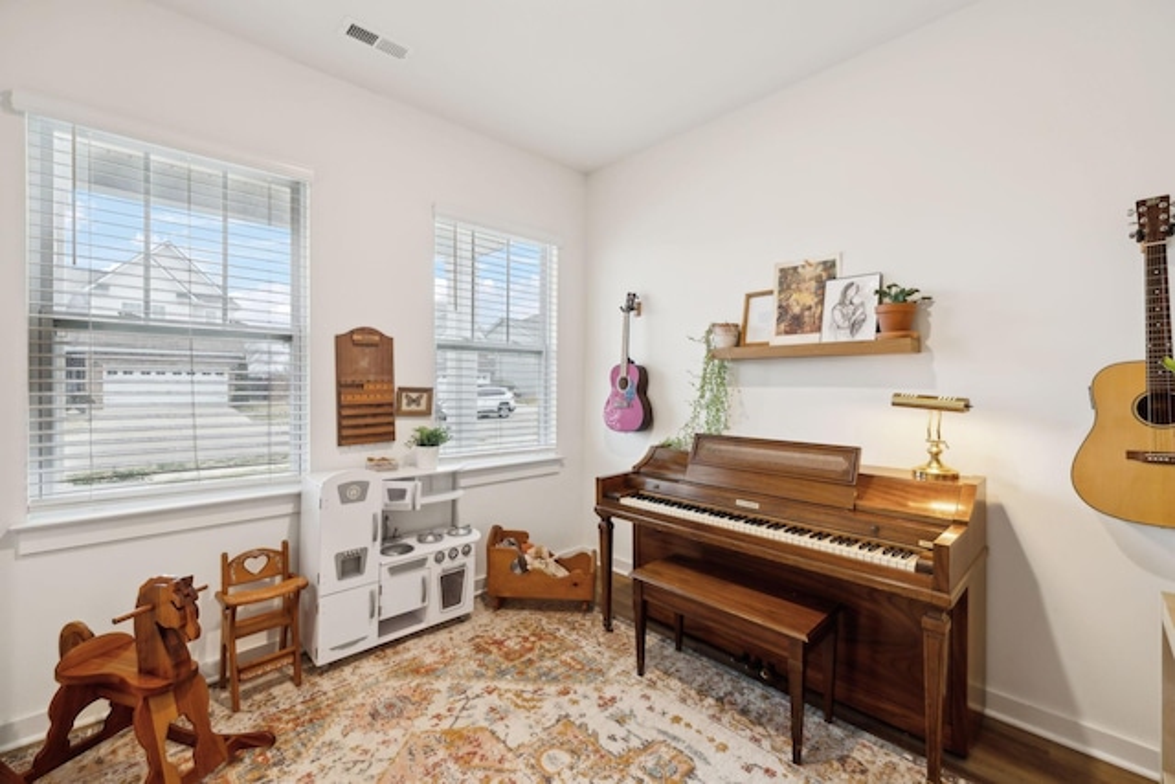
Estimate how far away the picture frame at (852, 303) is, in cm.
237.3
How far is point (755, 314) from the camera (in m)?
2.736
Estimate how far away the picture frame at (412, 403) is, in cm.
289.3
